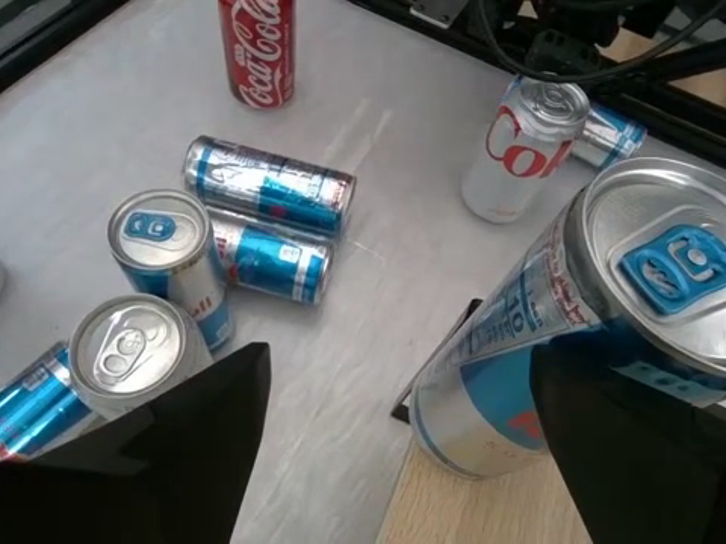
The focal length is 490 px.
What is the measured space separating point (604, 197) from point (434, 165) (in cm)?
37.8

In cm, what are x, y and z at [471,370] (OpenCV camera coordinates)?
(3.2, 3.0, 14.8)

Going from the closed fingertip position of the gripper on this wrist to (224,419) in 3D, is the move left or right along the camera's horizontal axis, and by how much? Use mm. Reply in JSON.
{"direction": "left", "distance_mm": 30}

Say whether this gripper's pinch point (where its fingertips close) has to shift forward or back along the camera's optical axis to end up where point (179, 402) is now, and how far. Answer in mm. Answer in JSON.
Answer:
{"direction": "back", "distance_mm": 35}

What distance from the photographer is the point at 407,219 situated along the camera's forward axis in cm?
44.2

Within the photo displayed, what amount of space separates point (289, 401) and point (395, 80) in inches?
14.00

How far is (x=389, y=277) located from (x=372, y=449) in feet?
0.46

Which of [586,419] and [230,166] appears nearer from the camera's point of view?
[586,419]

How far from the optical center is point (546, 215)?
1.526 feet

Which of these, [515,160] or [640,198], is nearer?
[640,198]

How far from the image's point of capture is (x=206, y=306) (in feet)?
0.96

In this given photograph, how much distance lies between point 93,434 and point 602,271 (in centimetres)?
9.2

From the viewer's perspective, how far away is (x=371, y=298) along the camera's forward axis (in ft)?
1.31

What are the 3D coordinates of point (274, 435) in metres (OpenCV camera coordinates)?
(-0.062, 0.115, 0.340)

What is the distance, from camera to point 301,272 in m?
0.35

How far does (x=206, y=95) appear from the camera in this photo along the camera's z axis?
1.574ft

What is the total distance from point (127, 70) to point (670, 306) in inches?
20.81

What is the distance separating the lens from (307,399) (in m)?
0.35

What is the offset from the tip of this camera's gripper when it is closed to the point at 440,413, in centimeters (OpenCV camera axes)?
(1.9, 3.0, 6.5)

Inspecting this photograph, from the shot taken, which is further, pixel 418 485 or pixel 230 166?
pixel 230 166

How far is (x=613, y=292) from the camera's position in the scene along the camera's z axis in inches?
3.73

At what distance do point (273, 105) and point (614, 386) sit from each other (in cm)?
45.0

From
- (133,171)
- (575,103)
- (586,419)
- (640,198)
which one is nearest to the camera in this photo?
(586,419)

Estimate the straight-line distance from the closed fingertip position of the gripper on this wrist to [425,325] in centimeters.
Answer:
29.0

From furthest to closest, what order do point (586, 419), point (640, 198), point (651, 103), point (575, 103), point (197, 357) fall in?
point (651, 103)
point (575, 103)
point (197, 357)
point (640, 198)
point (586, 419)

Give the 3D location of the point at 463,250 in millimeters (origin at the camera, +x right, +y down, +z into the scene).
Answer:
(89, -19, 434)

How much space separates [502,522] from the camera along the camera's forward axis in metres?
0.20
